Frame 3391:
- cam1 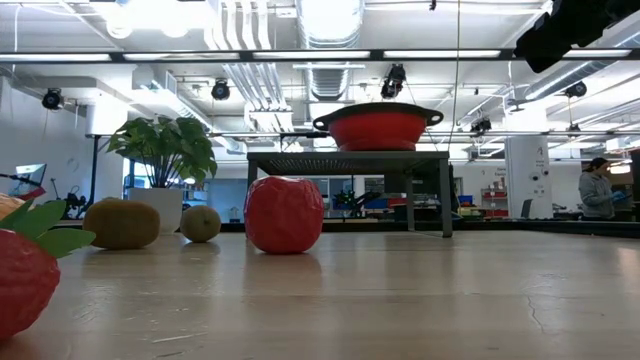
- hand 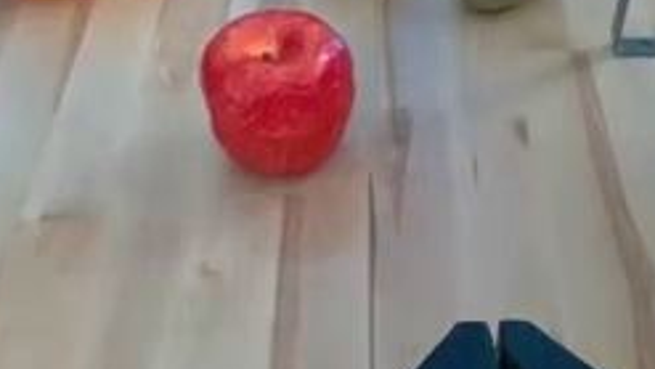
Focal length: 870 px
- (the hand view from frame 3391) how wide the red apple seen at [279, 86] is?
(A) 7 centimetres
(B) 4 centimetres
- A
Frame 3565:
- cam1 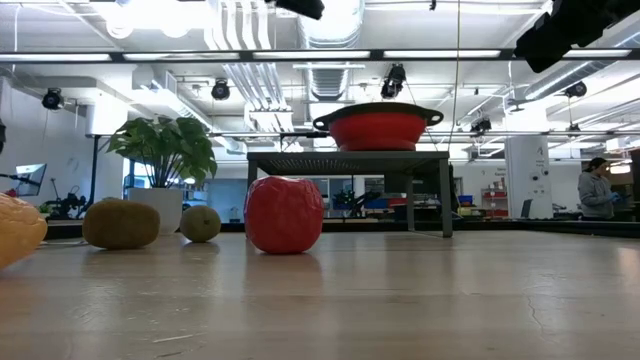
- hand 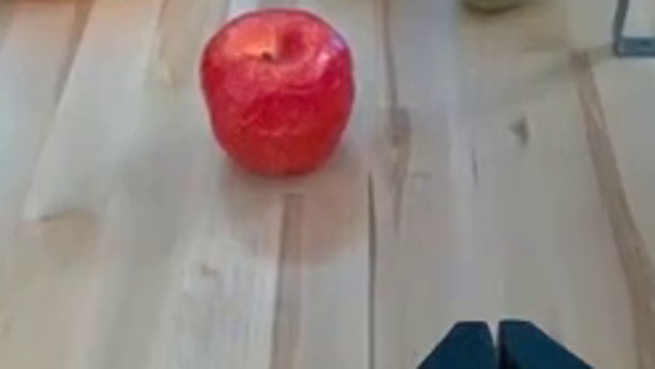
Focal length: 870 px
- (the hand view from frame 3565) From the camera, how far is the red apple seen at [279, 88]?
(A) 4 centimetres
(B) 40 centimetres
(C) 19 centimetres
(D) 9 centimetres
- B
